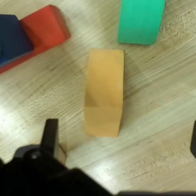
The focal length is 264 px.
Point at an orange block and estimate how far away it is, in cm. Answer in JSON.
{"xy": [103, 92], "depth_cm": 26.0}
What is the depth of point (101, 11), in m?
0.279
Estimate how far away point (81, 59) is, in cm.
29.6
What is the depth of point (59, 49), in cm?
29.5
